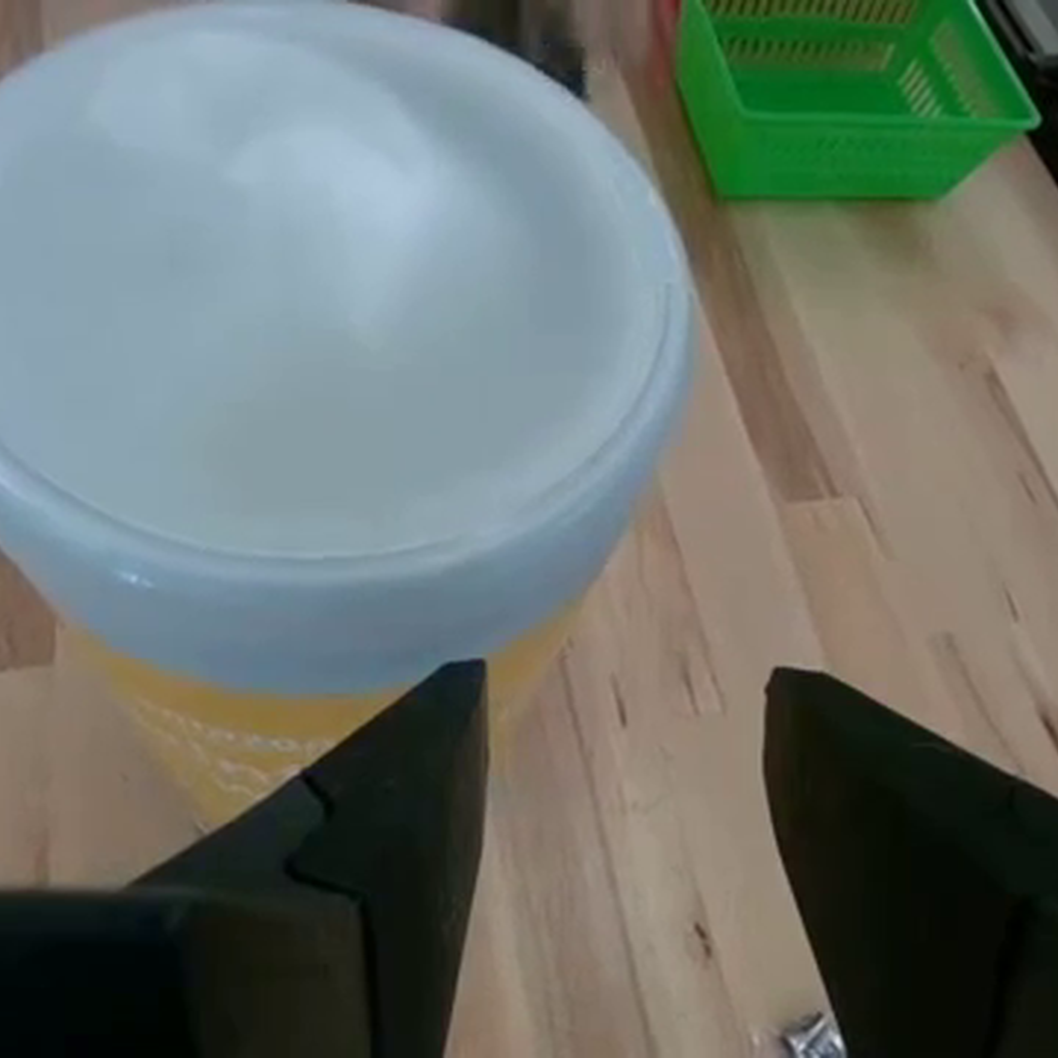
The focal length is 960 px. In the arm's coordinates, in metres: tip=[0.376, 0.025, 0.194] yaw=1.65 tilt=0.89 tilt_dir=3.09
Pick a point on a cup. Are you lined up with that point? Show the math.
Cup: pixel (289, 289)
Spot straight below the gripper: (464, 935)
Error right in the image ≈ -0.045 m
Error up in the image ≈ 0.051 m
Image right, in the arm's axes = (cos(yaw), sin(yaw)) = (cos(1.65), sin(1.65)) = (-0.079, 0.997)
Image up, in the arm's axes = (-sin(yaw), cos(yaw)) = (-0.997, -0.079)
Move = error right × image right + error up × image up = -0.045 × (-0.079, 0.997) + 0.051 × (-0.997, -0.079) = (-0.047, -0.049) m
Target = tip + move = (0.376, 0.025) + (-0.047, -0.049) = (0.329, -0.024) m
Distance to move = √((-0.047)² + (-0.049)²) = 0.068 m
Lined up (within 0.02 m)? 0.068 ≥ 0.02, so no
